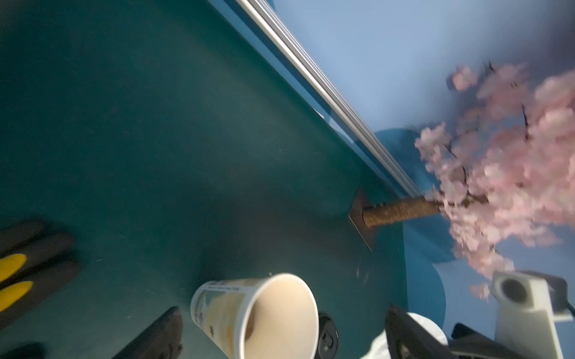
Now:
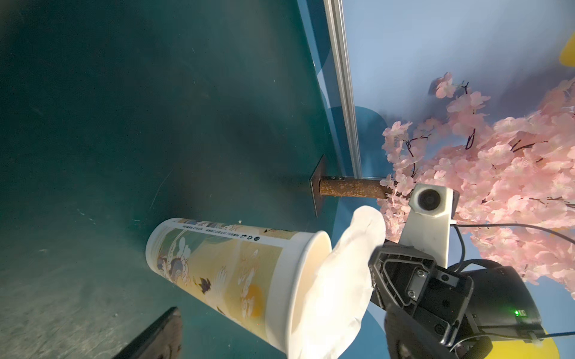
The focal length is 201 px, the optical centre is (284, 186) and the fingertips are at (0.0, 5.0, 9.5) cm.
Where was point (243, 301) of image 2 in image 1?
[224, 340]
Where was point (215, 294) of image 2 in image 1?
[215, 337]
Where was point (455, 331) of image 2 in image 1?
out of view
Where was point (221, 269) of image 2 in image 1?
[217, 317]
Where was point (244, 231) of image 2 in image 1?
[235, 284]
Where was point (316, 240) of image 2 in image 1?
[271, 283]
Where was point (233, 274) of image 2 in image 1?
[221, 319]
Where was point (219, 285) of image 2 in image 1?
[216, 330]
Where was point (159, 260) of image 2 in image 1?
[195, 316]
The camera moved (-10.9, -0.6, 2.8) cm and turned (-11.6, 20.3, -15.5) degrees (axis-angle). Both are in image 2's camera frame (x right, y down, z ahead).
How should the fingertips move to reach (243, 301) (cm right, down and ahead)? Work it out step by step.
Match in image 1: (224, 340)
Lens distortion: small
Without the rotation = (224, 340) rotated by (11.6, -20.3, 15.5) degrees = (108, 276)
Parallax in x = 108 - 243 = -135 px
Pixels from centre = 108 - 284 = -176 px
Depth = (focal length * move right - pixels from centre * move ahead) / parallax = (201 * (-10.9) - (-176) * 2.8) / (-135) = (-2190.9 - (-492.8)) / (-135) = -1698.1 / (-135) = 12.6 cm
Right of the camera ≈ -2.6 cm
Down from the camera ≈ 6.7 cm
From the fingertips = (right, down, depth) - fingertips = (-2.6, 6.7, 12.6) - (0.0, 5.0, 9.5) = (-2.6, 1.7, 3.1) cm
Between the fingers? no
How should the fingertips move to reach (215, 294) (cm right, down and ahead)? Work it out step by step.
Match in image 1: (215, 337)
Lens distortion: small
Without the rotation = (215, 337) rotated by (11.6, -20.3, 15.5) degrees = (96, 273)
Parallax in x = 96 - 215 = -119 px
Pixels from centre = 96 - 284 = -188 px
Depth = (focal length * move right - pixels from centre * move ahead) / parallax = (201 * (-10.9) - (-188) * 2.8) / (-119) = (-2190.9 - (-526.4)) / (-119) = -1664.5 / (-119) = 14.0 cm
Right of the camera ≈ -4.8 cm
Down from the camera ≈ 7.1 cm
From the fingertips = (right, down, depth) - fingertips = (-4.8, 7.1, 14.0) - (0.0, 5.0, 9.5) = (-4.8, 2.1, 4.5) cm
Between the fingers? no
